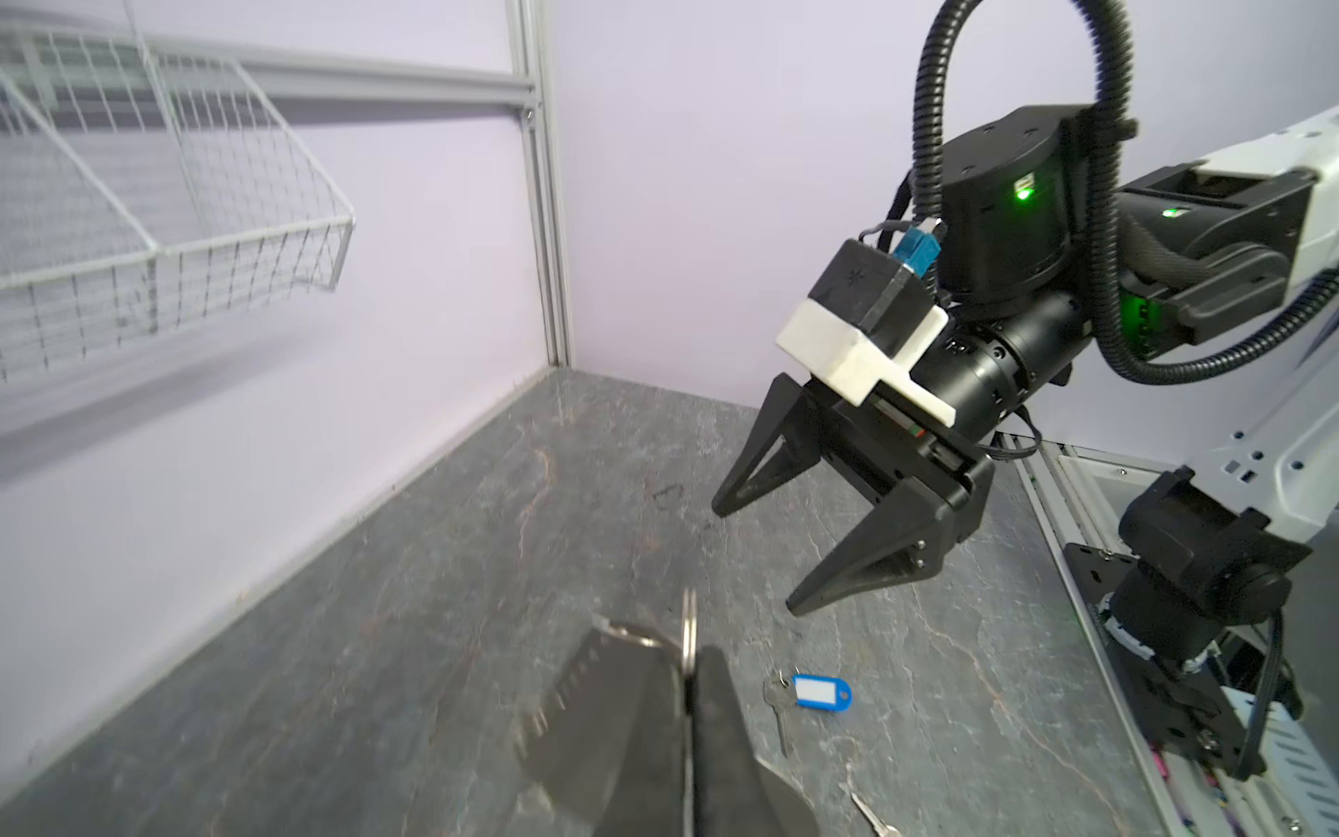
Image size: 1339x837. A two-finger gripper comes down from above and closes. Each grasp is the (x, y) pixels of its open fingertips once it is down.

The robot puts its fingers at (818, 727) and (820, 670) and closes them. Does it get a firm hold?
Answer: Yes

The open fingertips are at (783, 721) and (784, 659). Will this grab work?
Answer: No

